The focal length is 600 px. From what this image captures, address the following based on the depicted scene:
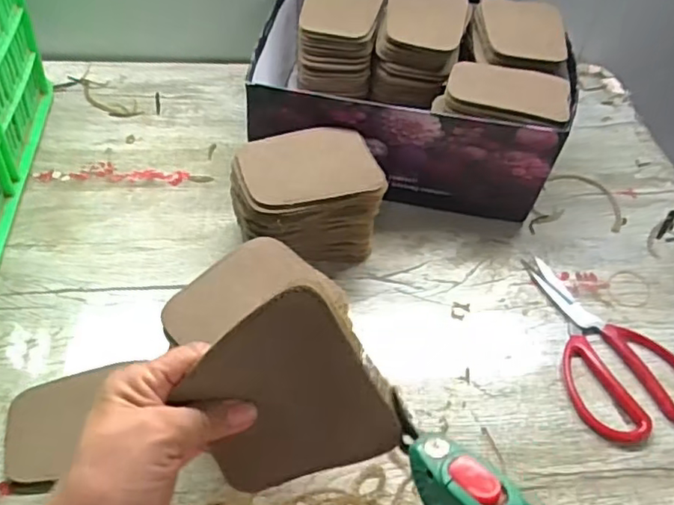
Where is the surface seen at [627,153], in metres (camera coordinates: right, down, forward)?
(0.353, -0.121, 0.756)

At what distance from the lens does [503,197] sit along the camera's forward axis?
62.7cm

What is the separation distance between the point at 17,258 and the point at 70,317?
3.71 inches

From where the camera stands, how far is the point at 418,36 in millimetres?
657

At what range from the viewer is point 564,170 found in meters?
0.722

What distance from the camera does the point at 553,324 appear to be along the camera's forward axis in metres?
0.568

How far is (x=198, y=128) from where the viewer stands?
717 mm

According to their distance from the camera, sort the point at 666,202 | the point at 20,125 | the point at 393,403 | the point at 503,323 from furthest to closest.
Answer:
the point at 666,202, the point at 20,125, the point at 503,323, the point at 393,403

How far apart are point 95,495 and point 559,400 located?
385 mm

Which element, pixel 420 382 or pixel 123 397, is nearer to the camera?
pixel 123 397

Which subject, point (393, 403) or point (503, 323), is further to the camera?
point (503, 323)

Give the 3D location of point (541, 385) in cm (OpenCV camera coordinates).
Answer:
(17.3, 11.3, 52.2)

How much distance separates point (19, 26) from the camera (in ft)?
2.059

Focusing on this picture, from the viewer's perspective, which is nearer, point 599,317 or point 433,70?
point 599,317

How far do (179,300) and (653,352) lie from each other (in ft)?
1.364

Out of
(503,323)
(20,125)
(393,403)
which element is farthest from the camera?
(20,125)

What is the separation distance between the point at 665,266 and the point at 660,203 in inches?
3.81

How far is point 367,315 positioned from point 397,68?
0.962ft

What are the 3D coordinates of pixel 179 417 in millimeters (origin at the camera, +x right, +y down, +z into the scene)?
(-78, 82, 294)

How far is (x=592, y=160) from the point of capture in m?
0.740

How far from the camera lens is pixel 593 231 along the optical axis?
0.656 m

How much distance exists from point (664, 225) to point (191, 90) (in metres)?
0.582

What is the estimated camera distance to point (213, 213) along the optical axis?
2.053 ft
